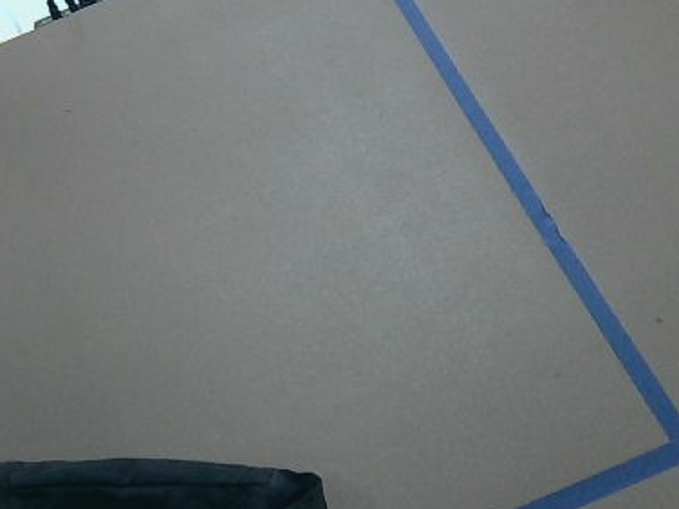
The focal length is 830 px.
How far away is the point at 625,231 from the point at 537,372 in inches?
3.48

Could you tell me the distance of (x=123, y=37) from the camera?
1.739 feet

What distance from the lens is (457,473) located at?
377mm

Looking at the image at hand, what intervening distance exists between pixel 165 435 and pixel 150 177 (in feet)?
0.506

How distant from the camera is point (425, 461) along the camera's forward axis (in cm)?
38.2

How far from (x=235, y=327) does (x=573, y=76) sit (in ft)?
0.765

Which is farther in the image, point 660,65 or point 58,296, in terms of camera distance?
point 660,65

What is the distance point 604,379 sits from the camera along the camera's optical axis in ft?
1.285

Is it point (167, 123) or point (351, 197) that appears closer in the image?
point (351, 197)

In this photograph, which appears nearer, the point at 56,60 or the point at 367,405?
the point at 367,405

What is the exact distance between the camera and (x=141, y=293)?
0.439 metres

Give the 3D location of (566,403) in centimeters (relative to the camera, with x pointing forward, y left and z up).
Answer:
(38.8, -10.3, -6.8)

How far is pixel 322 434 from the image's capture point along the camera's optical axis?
0.393 metres

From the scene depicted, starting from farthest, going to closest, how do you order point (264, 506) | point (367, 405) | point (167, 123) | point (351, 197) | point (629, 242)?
point (167, 123)
point (351, 197)
point (629, 242)
point (367, 405)
point (264, 506)

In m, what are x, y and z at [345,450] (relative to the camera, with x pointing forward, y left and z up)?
(0.388, -0.003, -0.091)

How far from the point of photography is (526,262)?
42.5 cm

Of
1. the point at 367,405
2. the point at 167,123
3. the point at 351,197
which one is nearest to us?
the point at 367,405

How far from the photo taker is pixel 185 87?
50.4cm

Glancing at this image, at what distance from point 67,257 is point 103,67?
13.5cm

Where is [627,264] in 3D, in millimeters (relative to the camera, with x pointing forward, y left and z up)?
(419, -140, -5)

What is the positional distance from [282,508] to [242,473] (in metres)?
0.026

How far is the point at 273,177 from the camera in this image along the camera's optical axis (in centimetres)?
46.6

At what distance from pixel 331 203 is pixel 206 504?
0.564 feet
